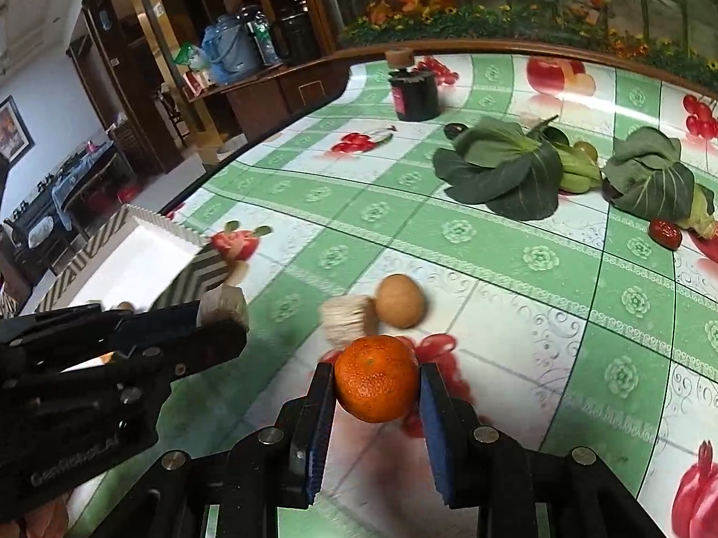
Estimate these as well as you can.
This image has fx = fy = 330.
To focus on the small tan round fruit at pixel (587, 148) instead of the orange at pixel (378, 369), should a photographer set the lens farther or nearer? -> Farther
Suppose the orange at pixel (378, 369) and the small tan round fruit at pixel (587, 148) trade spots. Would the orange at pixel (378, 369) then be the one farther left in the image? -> No
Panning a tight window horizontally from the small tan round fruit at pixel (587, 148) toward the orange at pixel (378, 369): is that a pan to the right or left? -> Left
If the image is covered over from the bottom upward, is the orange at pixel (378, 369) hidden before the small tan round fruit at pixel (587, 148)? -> Yes
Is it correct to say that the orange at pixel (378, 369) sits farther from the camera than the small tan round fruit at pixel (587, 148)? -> No
